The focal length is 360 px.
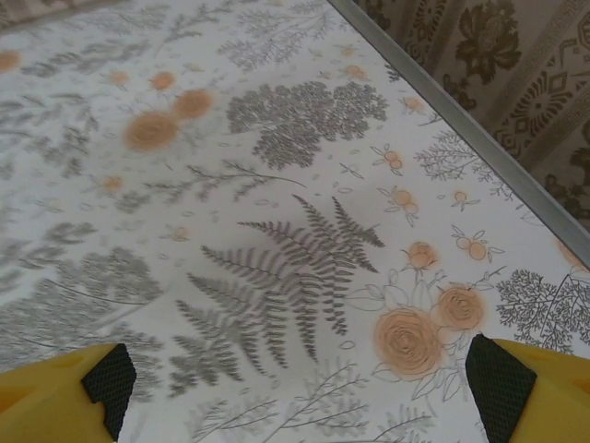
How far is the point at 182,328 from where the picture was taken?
8.35 inches

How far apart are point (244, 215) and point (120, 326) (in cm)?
10.2

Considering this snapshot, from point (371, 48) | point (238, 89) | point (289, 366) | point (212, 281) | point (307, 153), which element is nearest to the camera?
point (289, 366)

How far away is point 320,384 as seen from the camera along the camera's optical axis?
0.200 metres

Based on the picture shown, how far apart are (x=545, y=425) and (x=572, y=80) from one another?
278 mm

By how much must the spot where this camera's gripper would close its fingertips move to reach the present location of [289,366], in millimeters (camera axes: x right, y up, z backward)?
(-6, -47, -111)

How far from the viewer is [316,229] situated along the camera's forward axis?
0.245 meters

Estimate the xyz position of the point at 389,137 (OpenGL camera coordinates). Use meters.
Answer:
(0.072, 0.065, -0.283)

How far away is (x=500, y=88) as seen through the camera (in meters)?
0.313

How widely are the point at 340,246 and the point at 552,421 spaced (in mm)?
176

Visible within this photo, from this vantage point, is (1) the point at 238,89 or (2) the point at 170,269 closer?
(2) the point at 170,269

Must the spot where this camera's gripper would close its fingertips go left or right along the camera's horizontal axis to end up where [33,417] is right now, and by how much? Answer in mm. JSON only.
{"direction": "left", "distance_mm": 46}

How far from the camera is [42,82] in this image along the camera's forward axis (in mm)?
300

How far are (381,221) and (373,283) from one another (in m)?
0.046

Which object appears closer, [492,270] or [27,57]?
[492,270]

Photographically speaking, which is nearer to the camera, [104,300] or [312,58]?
[104,300]

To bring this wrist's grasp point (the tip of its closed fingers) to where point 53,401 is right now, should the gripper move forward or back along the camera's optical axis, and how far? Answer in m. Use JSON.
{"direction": "back", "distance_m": 0.029}

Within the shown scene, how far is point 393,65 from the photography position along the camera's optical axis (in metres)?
0.329

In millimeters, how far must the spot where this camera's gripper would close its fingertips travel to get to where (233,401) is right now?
125

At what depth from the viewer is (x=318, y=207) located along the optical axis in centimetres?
25.2

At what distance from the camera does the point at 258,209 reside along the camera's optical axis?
251mm

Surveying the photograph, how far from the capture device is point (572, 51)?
0.246 meters

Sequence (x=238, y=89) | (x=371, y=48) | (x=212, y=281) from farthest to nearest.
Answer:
(x=371, y=48), (x=238, y=89), (x=212, y=281)

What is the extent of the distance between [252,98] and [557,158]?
0.258 meters

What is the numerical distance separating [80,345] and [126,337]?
0.026 metres

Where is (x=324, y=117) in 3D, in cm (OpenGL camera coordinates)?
(2.2, 8.4, -29.1)

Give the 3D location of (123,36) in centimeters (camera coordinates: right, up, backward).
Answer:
(-16.1, 17.0, -32.9)
